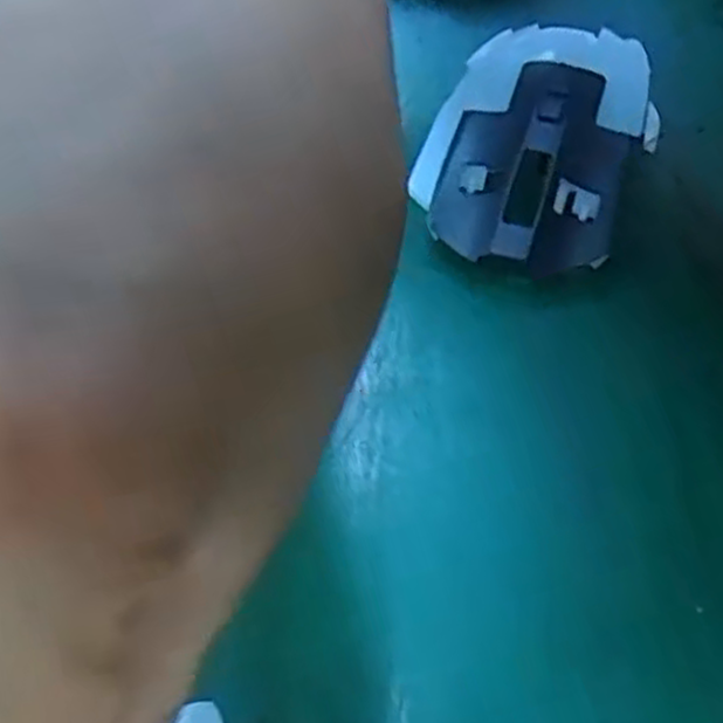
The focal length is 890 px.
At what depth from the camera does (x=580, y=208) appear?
267mm

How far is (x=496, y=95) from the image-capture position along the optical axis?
0.28 m

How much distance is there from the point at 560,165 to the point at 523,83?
0.03 meters

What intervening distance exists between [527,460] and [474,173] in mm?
87

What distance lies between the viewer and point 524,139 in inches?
10.38

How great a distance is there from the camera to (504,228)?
0.26 meters

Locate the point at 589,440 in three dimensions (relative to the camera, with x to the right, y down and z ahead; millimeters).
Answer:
(63, 22, 251)

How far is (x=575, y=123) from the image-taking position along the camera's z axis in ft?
0.86

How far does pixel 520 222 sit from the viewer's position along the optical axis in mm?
258

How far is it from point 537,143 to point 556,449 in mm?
89

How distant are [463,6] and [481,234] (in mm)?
136

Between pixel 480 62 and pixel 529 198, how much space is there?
6.1cm

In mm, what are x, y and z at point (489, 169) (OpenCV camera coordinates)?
(38, -58, 268)

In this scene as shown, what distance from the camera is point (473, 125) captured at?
271 millimetres

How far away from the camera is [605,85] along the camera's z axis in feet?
0.88

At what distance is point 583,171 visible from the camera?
26.1 centimetres

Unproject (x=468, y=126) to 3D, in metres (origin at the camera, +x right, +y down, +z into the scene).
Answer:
(0.033, -0.072, 0.271)

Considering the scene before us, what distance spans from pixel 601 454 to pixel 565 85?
0.361ft
